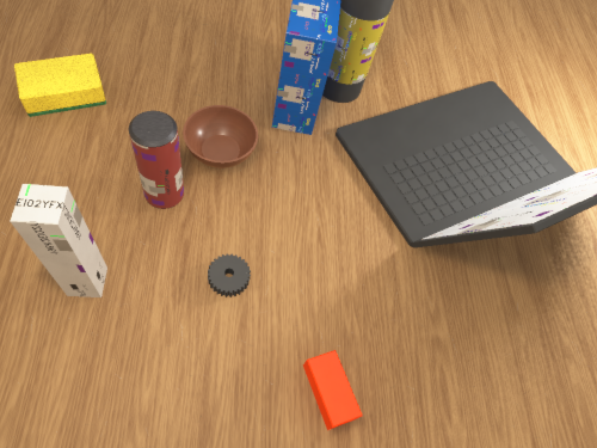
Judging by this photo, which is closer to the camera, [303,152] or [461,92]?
[303,152]

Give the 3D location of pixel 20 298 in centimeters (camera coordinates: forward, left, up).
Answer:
(52.0, 32.5, -8.7)

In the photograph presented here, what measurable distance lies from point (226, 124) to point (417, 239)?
0.322 metres

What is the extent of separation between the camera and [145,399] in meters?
0.485

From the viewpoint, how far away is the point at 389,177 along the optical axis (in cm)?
68.4

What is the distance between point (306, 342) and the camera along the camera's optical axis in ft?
1.797

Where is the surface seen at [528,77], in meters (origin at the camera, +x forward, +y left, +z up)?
(0.872, -0.421, 0.269)

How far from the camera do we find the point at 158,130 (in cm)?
50.7

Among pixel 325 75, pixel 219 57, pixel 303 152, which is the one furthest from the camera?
pixel 219 57

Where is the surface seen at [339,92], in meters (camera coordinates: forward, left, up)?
(0.745, -0.065, 0.209)

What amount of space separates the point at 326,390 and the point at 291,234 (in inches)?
8.42

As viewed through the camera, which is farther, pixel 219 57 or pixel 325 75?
pixel 219 57

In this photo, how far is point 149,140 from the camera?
498 millimetres

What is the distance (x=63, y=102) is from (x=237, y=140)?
0.252 meters

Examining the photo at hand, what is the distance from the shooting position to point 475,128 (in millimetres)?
764

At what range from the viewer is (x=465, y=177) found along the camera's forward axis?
0.705 m

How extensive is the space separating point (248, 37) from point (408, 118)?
312mm

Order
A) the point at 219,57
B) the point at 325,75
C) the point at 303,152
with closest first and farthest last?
the point at 325,75 < the point at 303,152 < the point at 219,57

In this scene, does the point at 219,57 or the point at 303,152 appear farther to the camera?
the point at 219,57

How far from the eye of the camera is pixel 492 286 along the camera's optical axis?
2.068ft

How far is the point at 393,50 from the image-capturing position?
85.2cm

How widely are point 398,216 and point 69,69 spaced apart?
517 mm

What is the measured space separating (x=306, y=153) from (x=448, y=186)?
0.712ft
